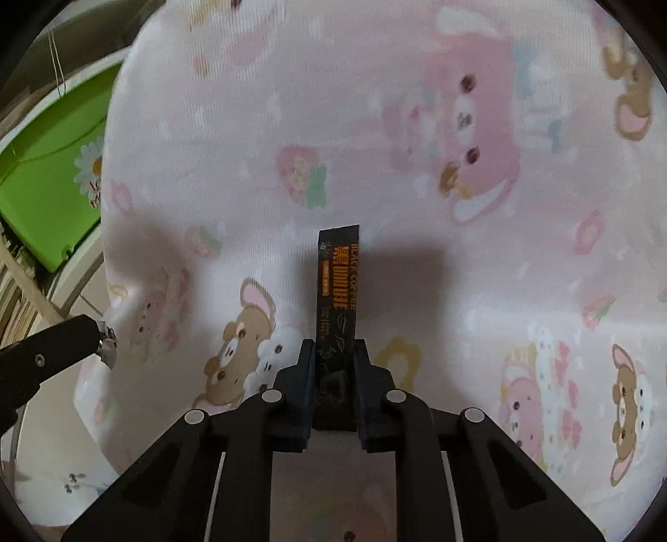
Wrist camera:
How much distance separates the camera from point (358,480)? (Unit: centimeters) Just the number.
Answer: 9.2
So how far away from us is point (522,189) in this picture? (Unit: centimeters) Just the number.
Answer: 8.3
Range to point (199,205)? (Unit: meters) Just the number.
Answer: 0.127
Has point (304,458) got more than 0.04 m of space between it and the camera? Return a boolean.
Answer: true
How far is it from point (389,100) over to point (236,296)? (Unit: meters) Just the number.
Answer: 0.144
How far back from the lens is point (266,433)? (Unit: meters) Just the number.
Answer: 0.062
